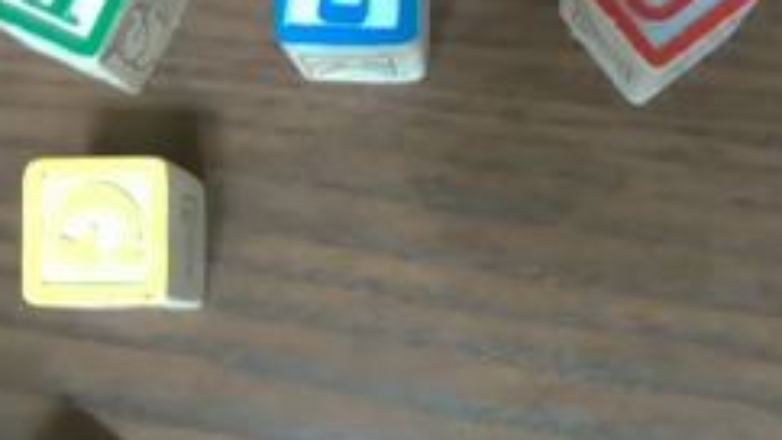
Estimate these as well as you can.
Q: How wide must the gripper open to fit around the yellow cube at (114, 208)? In millimetres, please.
A: 37
Q: How far away from the viewer does the yellow cube at (114, 208) sit? In millimetres, please.
A: 215
